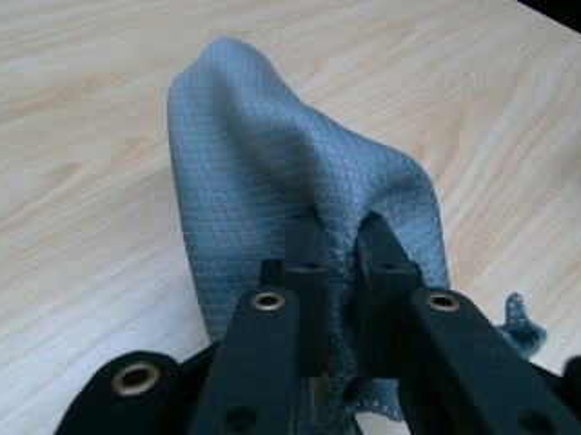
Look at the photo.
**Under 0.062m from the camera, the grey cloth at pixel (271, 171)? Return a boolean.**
false

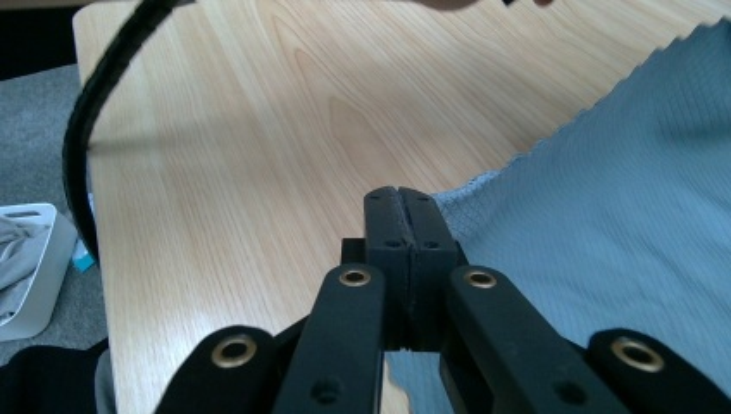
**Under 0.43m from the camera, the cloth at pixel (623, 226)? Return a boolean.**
true

